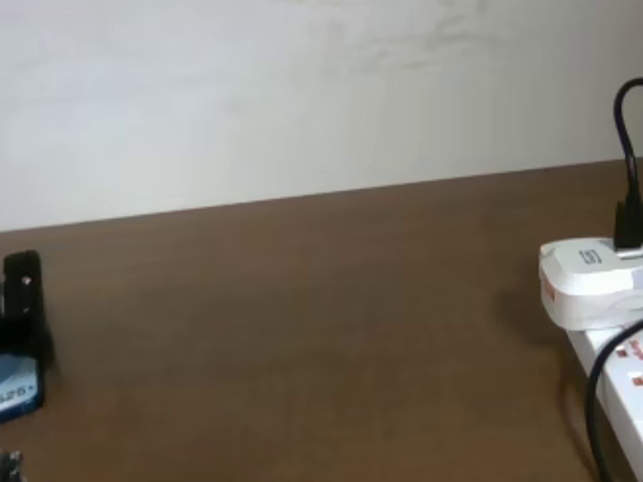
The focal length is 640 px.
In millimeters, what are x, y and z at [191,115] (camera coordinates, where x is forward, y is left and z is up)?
(596, 119, 116)

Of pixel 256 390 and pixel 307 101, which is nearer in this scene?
pixel 256 390

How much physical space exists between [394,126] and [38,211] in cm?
36.3

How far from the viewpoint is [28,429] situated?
0.379 m

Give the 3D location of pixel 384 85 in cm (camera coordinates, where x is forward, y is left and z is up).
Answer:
(57.9, -5.7, 14.0)

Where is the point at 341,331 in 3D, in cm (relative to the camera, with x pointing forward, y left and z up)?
(42.1, -1.3, -6.0)

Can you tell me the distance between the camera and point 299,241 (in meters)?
0.547

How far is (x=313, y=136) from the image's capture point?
1.979ft

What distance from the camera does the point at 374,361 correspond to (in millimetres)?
389

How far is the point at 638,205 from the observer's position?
33.9 centimetres

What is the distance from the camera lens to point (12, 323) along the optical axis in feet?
1.182

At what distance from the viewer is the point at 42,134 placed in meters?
0.608

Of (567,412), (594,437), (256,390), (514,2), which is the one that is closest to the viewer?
(594,437)

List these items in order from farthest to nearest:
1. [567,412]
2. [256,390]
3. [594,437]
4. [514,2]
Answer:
1. [514,2]
2. [256,390]
3. [567,412]
4. [594,437]

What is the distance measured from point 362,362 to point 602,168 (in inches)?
13.46

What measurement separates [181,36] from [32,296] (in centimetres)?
28.5

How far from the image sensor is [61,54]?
57.3cm

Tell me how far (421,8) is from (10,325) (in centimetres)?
40.5

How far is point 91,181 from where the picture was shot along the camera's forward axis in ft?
2.064

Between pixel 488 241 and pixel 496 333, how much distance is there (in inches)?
4.80

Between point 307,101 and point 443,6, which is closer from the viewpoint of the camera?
point 443,6

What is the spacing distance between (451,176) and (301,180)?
145mm

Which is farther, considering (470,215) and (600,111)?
(600,111)
